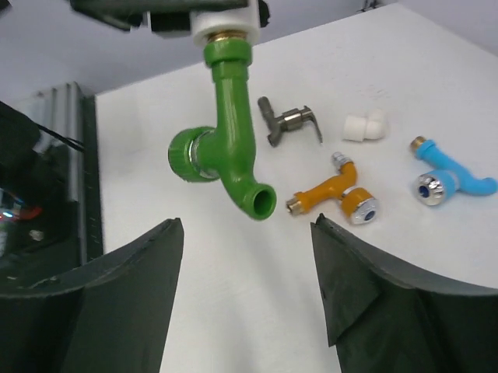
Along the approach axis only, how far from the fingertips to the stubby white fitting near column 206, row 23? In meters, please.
~0.078 m
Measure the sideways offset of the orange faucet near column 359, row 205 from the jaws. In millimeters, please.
122 mm right
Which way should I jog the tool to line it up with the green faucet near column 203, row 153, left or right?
Left
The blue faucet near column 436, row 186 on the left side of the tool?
No
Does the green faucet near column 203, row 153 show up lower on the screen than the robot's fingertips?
No
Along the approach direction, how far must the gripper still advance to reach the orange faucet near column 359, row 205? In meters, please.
~0.119 m
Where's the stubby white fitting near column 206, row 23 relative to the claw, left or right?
Left
